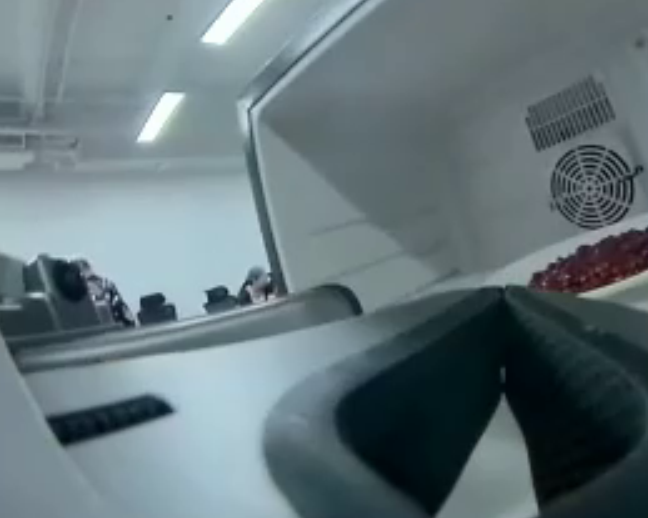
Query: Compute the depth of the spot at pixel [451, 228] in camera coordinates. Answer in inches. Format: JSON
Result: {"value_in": 16.0}
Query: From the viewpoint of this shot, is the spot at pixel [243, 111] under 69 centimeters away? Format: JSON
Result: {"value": true}
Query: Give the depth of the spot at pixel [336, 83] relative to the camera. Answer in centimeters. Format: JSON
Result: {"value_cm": 26.9}
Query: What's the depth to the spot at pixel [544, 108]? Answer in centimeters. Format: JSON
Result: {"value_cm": 28.7}
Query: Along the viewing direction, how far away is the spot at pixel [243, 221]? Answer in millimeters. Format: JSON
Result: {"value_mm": 5860}
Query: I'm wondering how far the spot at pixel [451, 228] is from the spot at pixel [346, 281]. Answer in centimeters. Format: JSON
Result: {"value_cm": 14.3}
